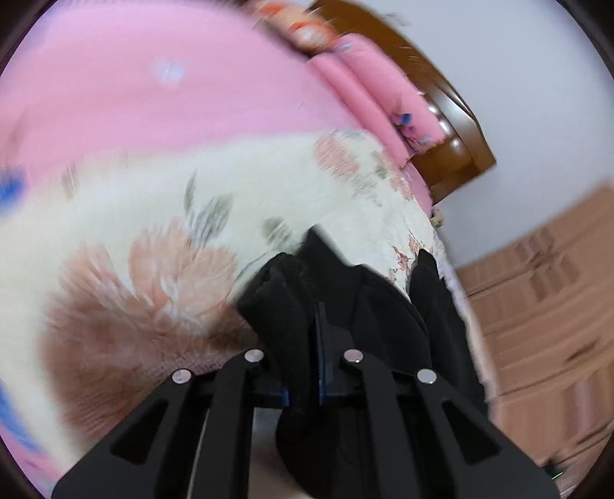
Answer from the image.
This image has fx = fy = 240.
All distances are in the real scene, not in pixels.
Query: Can you measure point (448, 205) to point (137, 185)?
Result: Approximately 71.0 inches.
Query: Say which is more distant from the camera: point (349, 157) or point (297, 247).
Result: Point (349, 157).
Query: 30 inches — is point (448, 205) closer than that to the camera? Answer yes or no.
Result: No.
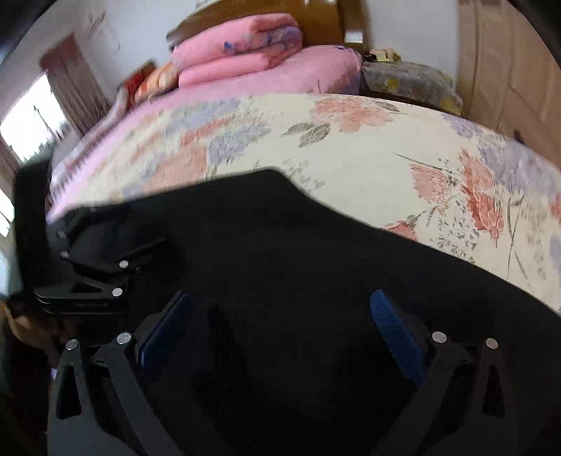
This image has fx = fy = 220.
Query: Can you measure point (337, 378) to point (427, 218)?
Result: Approximately 4.9 inches.
Query: Say which is more distant from the camera: point (116, 354) or point (120, 168).
Result: Point (120, 168).
Query: 10 inches — is point (440, 208) closer than that to the camera? Answer yes or no.
Result: Yes.
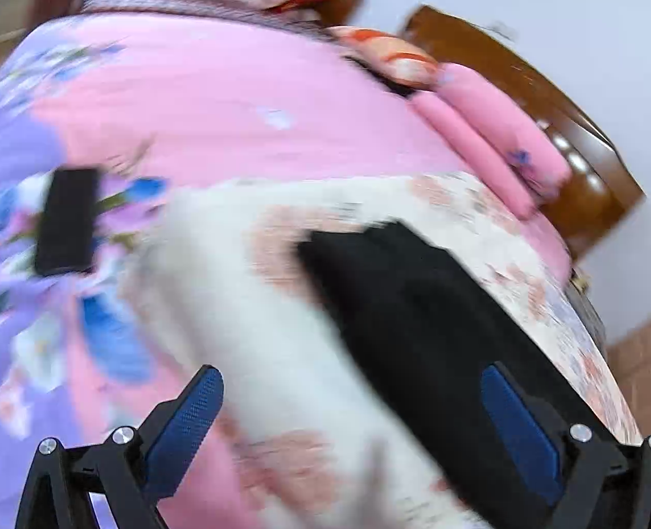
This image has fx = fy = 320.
Query: Can you measure point (601, 265) to point (257, 139)?
Result: Approximately 71.7 inches.
Query: Say which is more distant from the camera: point (138, 335) or point (133, 146).
Result: Point (133, 146).
Query: 100 inches — is point (601, 265) closer than that to the camera? Answer yes or no.
Result: Yes.
